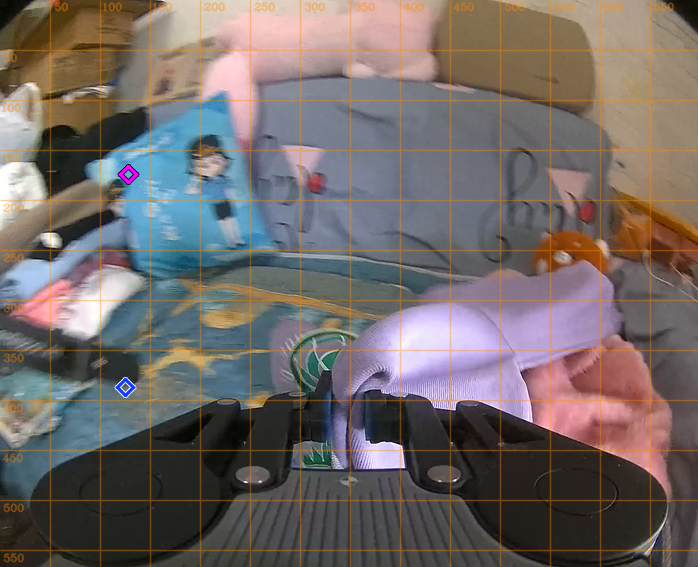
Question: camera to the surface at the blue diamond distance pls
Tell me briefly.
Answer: Close to 36.0cm.

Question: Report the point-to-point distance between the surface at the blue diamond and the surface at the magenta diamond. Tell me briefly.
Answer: Just about 51.0cm.

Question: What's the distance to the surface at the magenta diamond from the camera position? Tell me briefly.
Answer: It's 57.7cm away.

